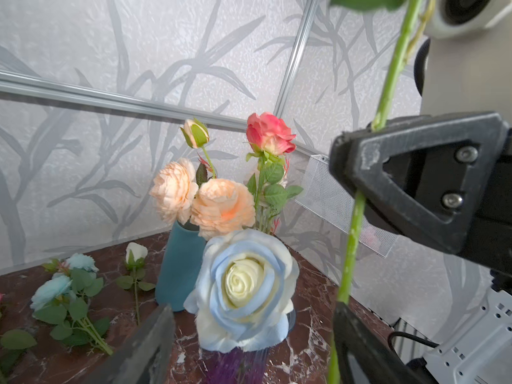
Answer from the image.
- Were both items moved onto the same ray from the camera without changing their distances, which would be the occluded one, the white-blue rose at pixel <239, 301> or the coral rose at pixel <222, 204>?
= the coral rose
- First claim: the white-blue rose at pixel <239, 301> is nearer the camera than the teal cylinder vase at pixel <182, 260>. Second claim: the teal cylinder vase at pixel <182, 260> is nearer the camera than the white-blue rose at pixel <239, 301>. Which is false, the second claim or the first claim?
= the second claim
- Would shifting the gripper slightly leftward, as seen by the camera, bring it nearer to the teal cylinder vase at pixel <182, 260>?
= yes
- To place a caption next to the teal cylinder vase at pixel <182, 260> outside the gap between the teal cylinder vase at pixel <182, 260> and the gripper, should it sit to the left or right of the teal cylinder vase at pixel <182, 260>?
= left
